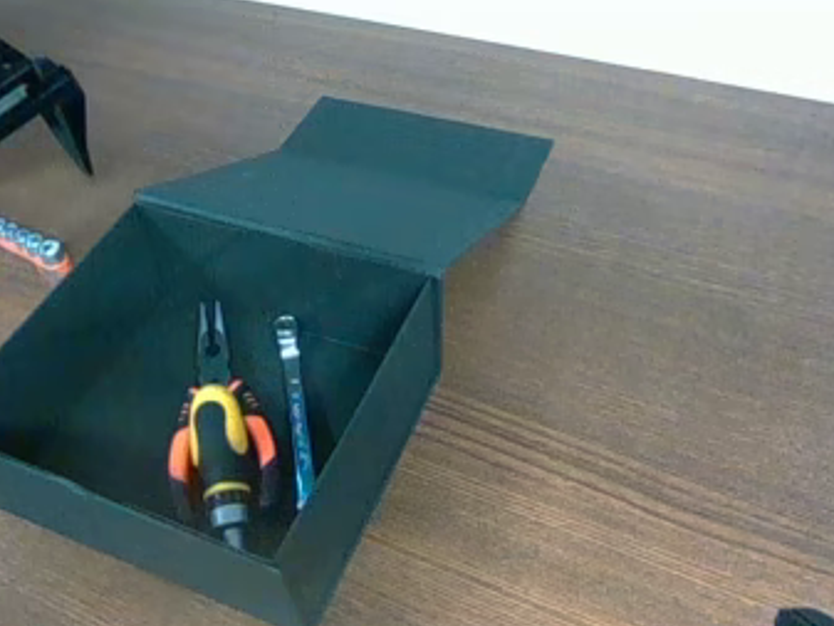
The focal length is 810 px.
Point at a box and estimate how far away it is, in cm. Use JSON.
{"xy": [318, 231], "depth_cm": 45.8}
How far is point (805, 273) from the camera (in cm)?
52.3
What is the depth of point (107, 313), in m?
0.490
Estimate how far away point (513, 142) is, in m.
0.631
